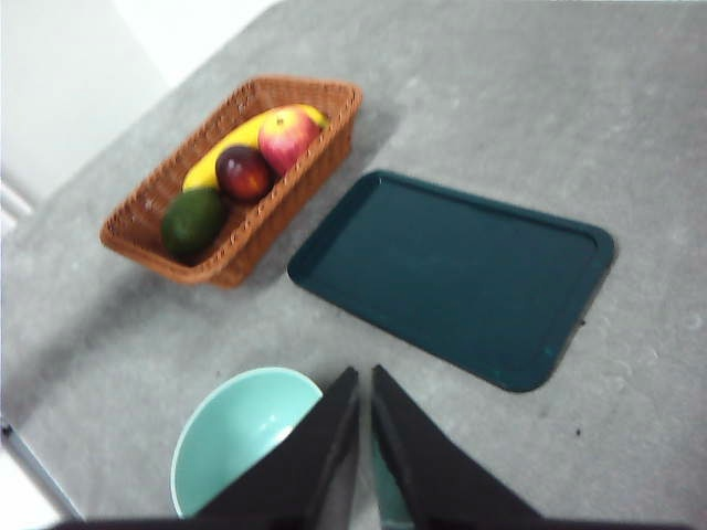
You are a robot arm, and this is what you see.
The distance between the camera and the spot at [214, 120] comes out to 61.2 centimeters.
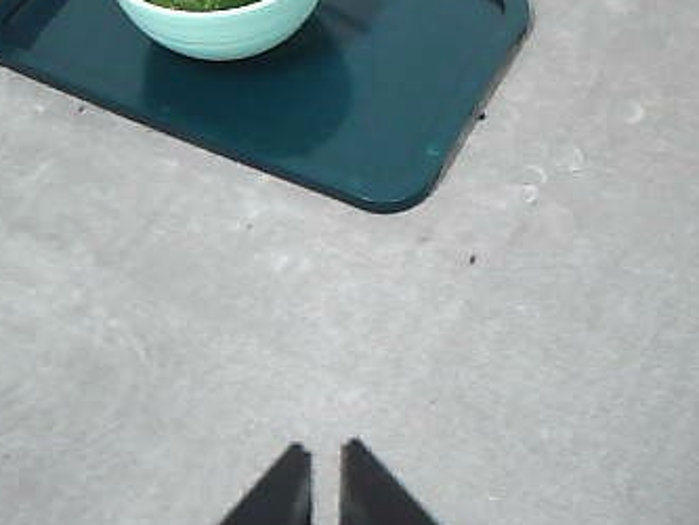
The distance between the camera and the dark tray near [412, 80] comes out to 48.0 centimeters.
